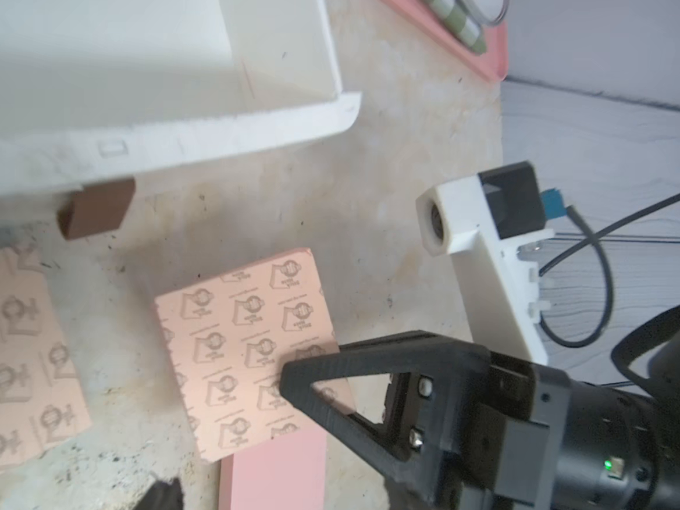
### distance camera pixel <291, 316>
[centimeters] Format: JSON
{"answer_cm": 17.1}

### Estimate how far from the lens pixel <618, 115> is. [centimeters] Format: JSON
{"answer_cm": 55.4}

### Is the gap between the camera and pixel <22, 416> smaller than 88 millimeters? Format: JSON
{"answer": false}

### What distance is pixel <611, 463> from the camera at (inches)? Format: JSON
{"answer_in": 6.8}

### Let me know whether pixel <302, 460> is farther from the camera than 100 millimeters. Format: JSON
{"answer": true}

